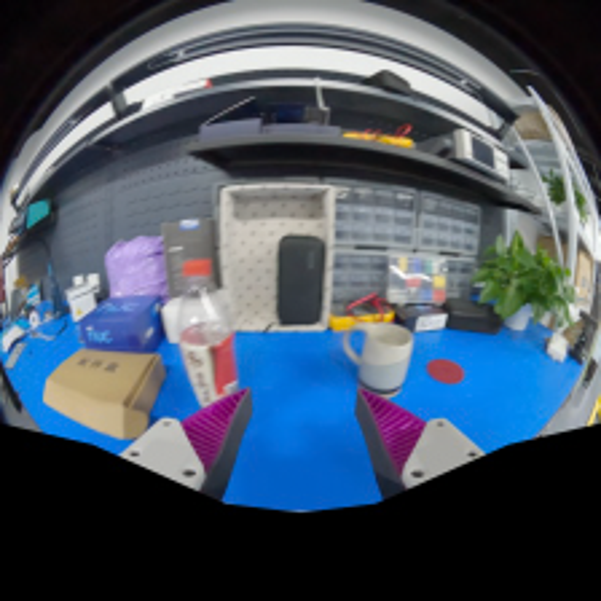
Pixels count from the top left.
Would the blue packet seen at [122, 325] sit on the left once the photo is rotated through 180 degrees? no
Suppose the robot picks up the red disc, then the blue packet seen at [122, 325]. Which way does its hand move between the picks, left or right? left
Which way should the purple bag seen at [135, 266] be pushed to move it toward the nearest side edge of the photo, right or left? left
